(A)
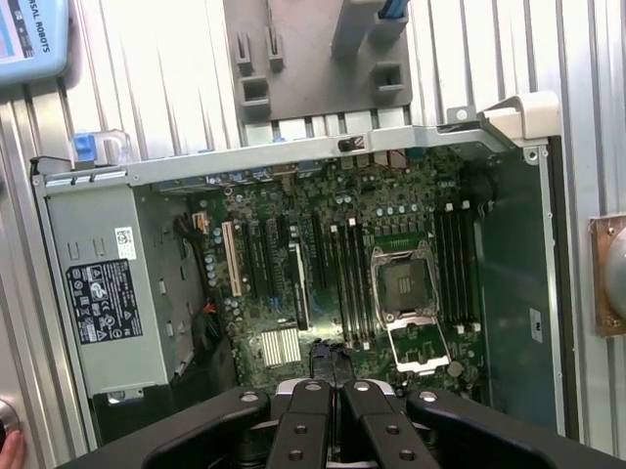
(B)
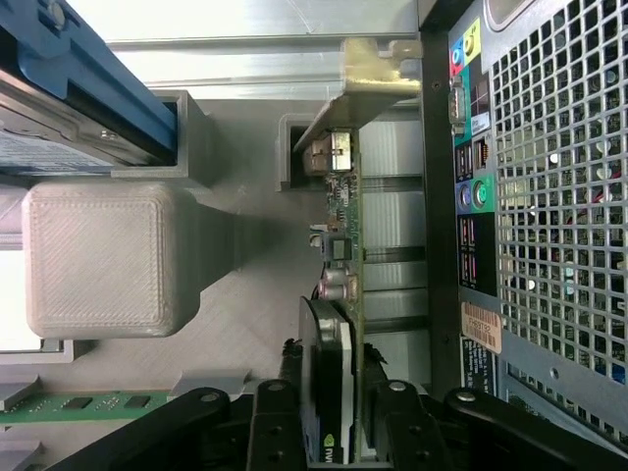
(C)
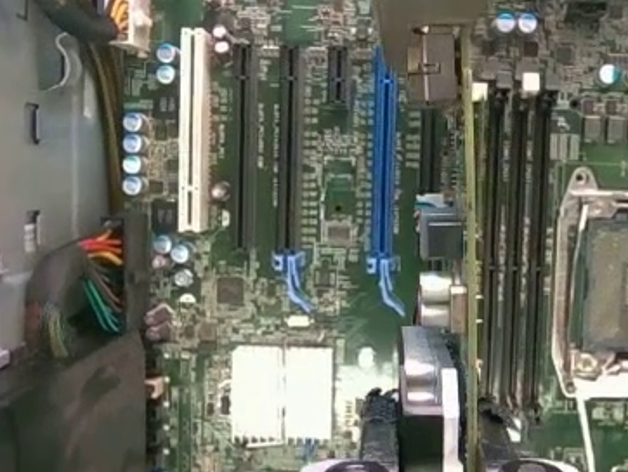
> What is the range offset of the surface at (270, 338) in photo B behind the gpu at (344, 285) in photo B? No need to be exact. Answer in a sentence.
I'd say 7 centimetres.
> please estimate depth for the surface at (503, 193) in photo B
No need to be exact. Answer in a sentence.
It's roughly 16 centimetres from the lens.
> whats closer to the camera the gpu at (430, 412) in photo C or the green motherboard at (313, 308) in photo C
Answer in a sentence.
It looks like the gpu is nearer.
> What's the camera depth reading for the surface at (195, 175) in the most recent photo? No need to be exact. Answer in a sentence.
I'd estimate 29 centimetres.
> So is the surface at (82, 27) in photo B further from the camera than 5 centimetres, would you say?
yep
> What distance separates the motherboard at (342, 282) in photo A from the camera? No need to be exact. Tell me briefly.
Roughly 46 centimetres from the viewpoint.
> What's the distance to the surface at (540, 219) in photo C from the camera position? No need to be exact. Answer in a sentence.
The camera is 29 centimetres from the surface at (540, 219) in photo C.
